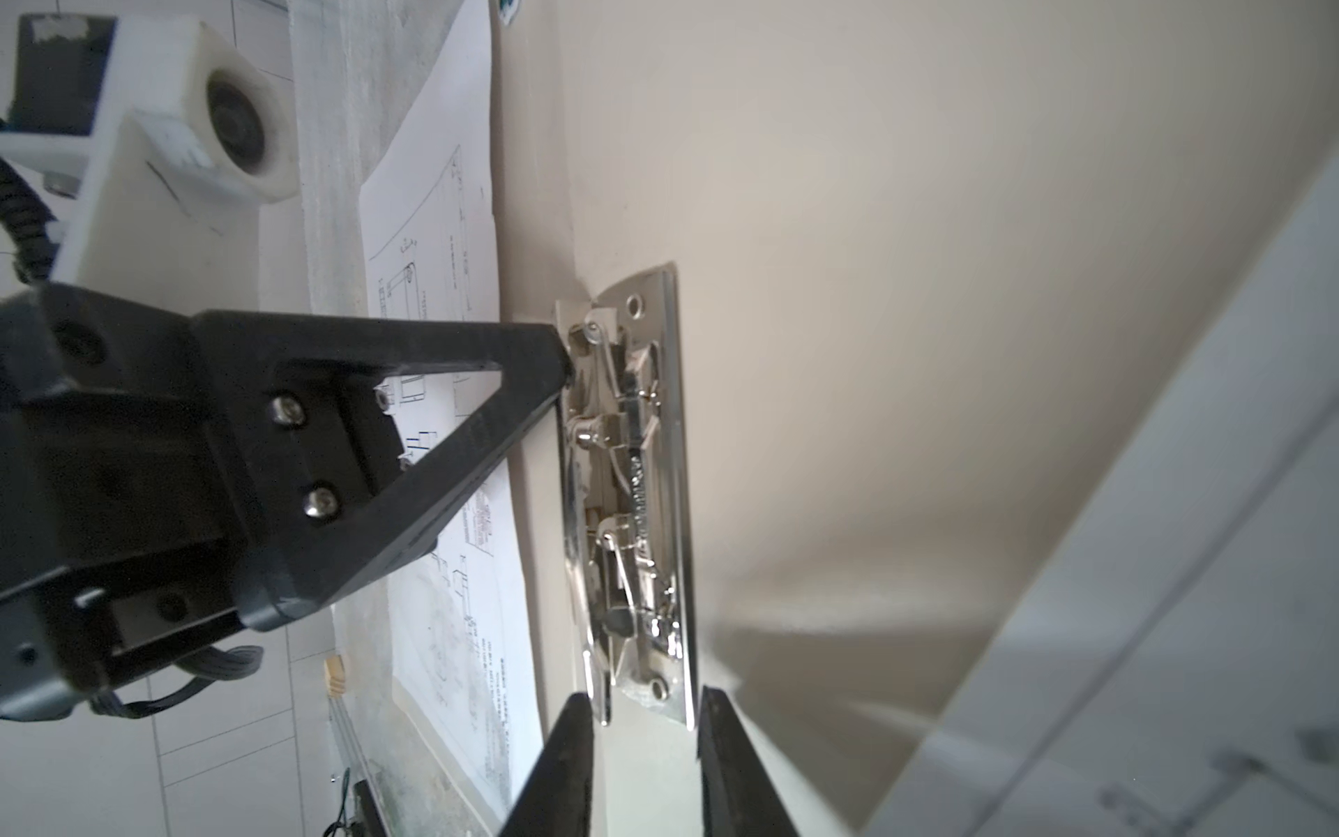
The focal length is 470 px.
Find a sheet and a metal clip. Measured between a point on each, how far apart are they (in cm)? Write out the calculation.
Sheet: pixel (462, 652), depth: about 22.9 cm
Metal clip: pixel (625, 480), depth: about 12.2 cm
Gap in the image plane: about 12.0 cm
Depth gap = 22.9 - 12.2 = 10.7 cm
Straight-line distance = sqrt(gap in the image plane^2 + depth gap^2) = sqrt(12.0^2 + 10.7^2) = 16.1 cm
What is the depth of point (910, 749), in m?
0.077
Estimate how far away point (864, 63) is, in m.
0.070
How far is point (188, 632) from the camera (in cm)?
11.5
